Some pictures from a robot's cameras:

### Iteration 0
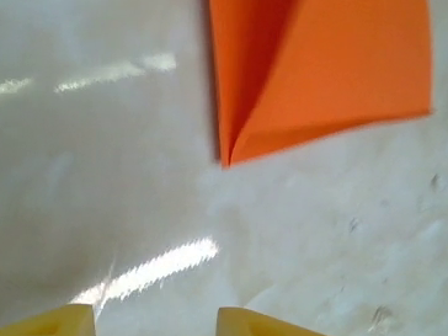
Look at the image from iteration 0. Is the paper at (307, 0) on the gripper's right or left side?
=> From what I can see, right.

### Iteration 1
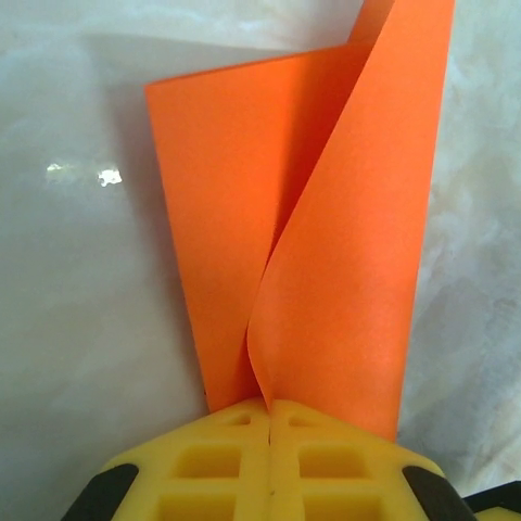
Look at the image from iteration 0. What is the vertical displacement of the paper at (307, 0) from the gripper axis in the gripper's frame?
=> 49mm up.
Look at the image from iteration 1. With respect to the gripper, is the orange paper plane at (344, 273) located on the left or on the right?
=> Easy: right.
